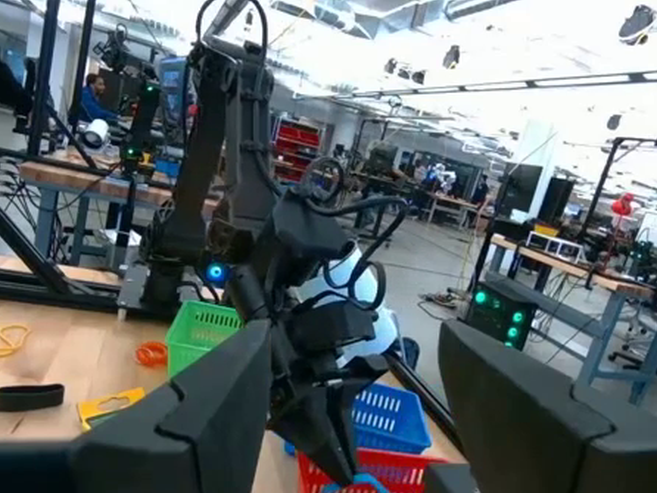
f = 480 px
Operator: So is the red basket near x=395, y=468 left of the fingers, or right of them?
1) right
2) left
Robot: 1
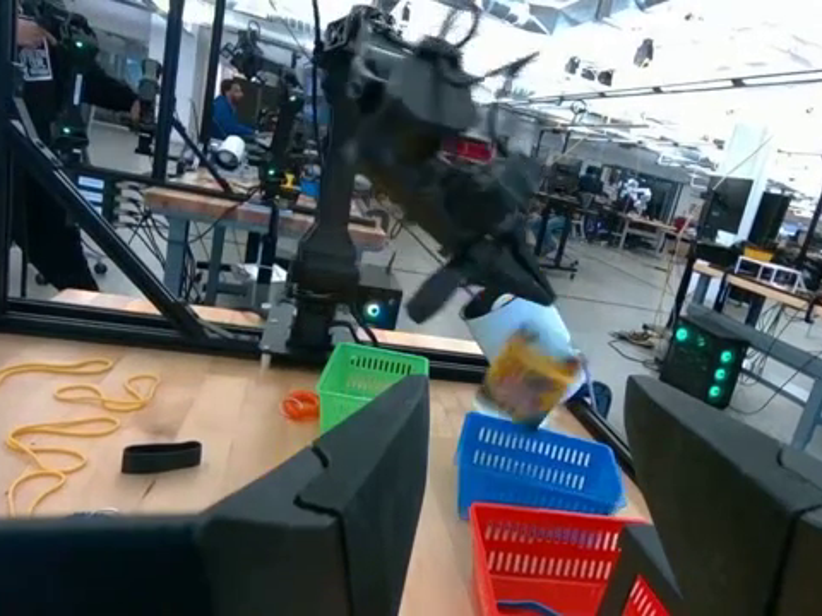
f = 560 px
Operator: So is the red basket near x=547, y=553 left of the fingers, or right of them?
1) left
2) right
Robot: 2
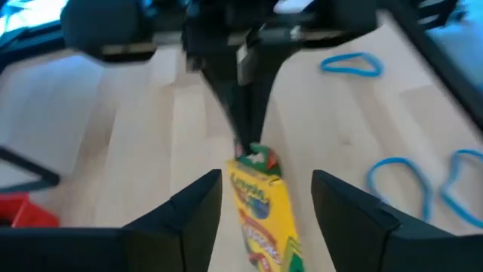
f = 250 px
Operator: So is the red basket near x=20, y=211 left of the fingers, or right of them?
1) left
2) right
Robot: 1
